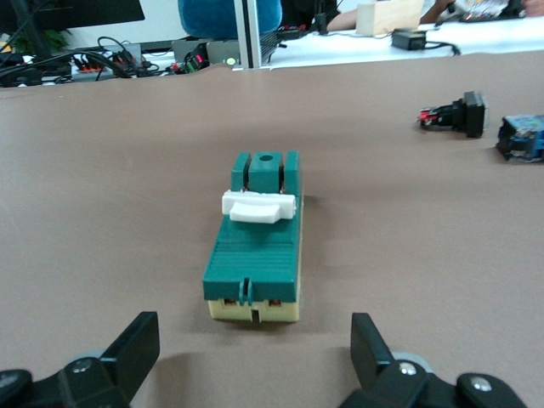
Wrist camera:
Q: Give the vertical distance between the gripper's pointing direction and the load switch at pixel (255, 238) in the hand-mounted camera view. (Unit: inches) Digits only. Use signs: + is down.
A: -1.8
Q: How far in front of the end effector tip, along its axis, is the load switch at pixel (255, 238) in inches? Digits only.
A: 0.5
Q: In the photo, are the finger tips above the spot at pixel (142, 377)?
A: yes
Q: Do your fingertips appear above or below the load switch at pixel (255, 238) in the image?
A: below
